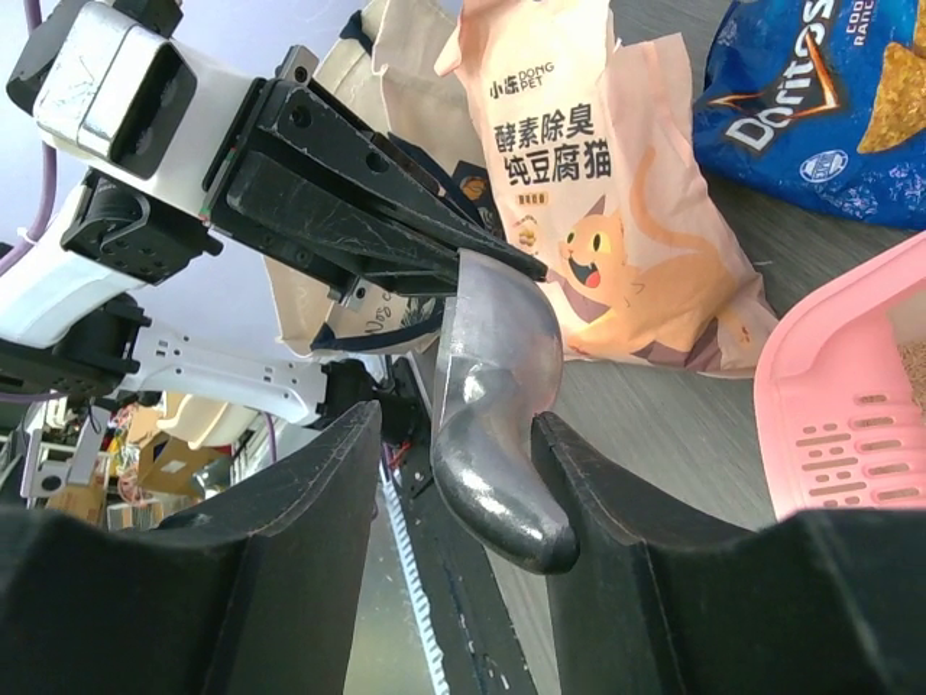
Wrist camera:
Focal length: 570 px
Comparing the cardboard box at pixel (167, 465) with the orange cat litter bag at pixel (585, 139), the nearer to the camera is the orange cat litter bag.
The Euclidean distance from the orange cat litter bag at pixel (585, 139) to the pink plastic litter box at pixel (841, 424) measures 9.9 in.
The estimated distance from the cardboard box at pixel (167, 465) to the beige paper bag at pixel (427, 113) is 125.2 in.
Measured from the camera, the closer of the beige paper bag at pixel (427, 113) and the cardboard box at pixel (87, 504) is the beige paper bag.
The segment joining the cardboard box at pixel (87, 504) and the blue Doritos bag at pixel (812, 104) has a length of 169.5 in.
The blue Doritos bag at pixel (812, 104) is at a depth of 16.7 in.
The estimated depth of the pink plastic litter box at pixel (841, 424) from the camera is 11.5 in.
